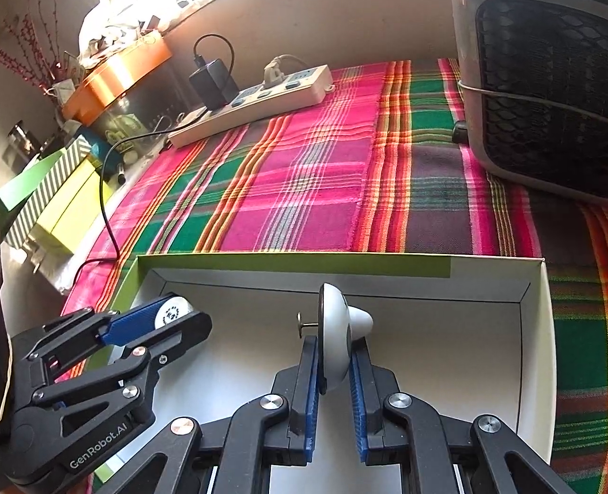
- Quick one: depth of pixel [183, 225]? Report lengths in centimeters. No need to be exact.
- about 25 centimeters
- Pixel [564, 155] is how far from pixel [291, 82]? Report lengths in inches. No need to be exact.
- about 12 inches
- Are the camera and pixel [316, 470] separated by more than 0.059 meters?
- yep
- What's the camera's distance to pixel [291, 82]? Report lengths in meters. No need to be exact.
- about 0.31 meters
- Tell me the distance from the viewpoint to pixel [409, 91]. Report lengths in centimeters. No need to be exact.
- about 26 centimeters
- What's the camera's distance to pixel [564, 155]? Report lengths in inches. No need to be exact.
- about 4 inches
